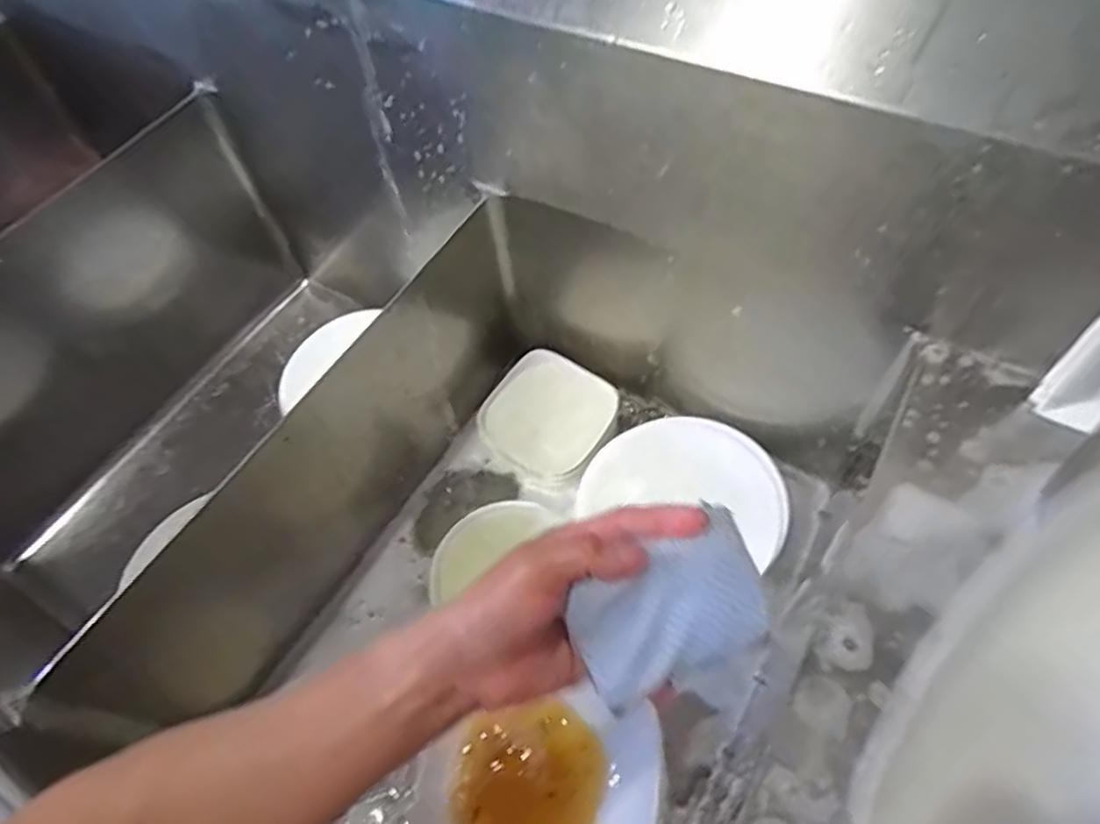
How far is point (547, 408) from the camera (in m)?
0.826
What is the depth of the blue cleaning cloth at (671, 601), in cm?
33.6
